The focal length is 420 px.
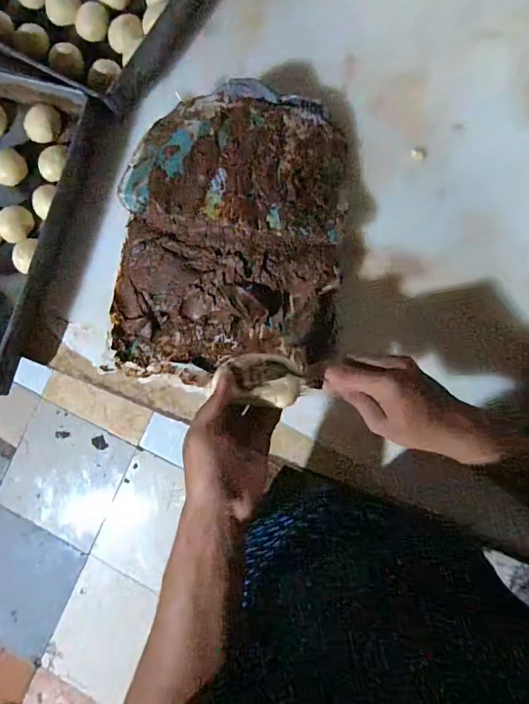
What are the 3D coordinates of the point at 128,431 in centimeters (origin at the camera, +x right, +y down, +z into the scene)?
(-50.0, 28.8, 151.0)

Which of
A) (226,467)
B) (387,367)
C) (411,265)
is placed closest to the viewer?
(226,467)

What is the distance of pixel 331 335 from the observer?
53.3cm

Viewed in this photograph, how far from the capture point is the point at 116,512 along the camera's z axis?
1.540m

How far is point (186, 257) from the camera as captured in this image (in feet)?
1.669

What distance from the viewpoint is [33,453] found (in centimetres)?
157.3

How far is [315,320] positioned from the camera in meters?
0.529

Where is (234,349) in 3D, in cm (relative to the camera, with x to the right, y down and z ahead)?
(-4.1, -0.4, 54.4)

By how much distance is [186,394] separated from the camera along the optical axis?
1.814 feet

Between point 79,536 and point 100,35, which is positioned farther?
point 79,536

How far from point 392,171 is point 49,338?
0.510 meters

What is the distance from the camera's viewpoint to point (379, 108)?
1.884ft

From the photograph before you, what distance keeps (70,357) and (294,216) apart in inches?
13.74

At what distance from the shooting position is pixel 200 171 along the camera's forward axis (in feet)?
1.590

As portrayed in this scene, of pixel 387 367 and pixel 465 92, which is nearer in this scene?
pixel 387 367

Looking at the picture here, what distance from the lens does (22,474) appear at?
1.576m

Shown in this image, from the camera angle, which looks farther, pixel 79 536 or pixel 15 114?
pixel 79 536

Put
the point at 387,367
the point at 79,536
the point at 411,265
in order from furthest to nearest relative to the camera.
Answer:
1. the point at 79,536
2. the point at 411,265
3. the point at 387,367

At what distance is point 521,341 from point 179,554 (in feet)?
1.437

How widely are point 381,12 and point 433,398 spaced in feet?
1.745

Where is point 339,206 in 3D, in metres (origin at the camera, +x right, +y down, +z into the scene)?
(0.091, -0.181, 0.524)

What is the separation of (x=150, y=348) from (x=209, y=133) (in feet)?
0.902

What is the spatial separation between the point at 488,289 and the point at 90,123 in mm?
537
